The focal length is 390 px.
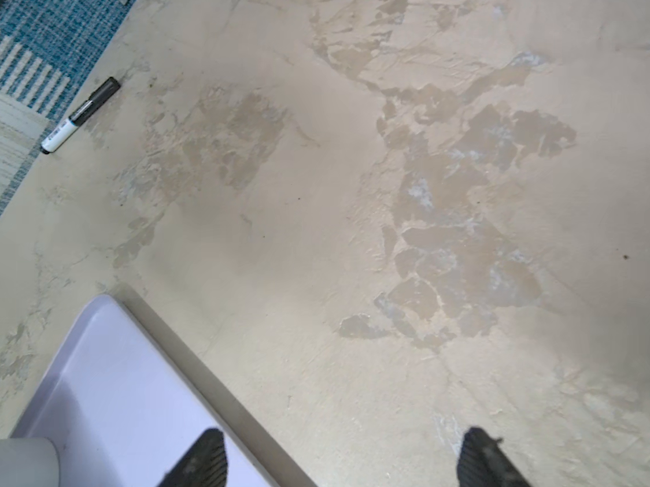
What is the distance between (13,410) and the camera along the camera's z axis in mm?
404

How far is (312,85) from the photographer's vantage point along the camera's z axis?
329 millimetres

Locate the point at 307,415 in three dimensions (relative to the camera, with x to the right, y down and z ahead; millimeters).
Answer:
(-10, 97, 240)

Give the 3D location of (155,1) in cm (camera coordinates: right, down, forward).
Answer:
(-23.5, -31.7, 54.9)

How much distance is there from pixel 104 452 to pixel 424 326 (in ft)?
0.882

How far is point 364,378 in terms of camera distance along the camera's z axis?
0.228 metres

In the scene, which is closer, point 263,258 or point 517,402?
point 517,402

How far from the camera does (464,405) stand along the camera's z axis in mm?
197

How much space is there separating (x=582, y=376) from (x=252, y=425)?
191mm

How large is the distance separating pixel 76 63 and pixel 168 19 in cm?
22.4

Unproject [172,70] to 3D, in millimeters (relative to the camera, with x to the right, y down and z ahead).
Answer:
(-176, -189, 461)

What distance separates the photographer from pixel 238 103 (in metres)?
0.375

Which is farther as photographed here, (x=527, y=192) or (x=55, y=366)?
(x=55, y=366)

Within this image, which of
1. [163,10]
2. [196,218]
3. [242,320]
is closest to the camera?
[242,320]

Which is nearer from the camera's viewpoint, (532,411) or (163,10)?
(532,411)

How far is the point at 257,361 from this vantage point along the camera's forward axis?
0.271 m

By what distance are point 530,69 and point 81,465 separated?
0.426 meters

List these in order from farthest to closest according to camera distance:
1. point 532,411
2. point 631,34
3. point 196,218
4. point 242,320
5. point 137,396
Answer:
point 196,218 → point 137,396 → point 242,320 → point 631,34 → point 532,411

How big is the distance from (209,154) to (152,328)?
0.154m

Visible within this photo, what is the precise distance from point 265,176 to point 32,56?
509 mm

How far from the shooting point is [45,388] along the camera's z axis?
369 millimetres

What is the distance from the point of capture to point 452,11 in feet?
0.911

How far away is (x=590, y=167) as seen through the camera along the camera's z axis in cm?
19.9
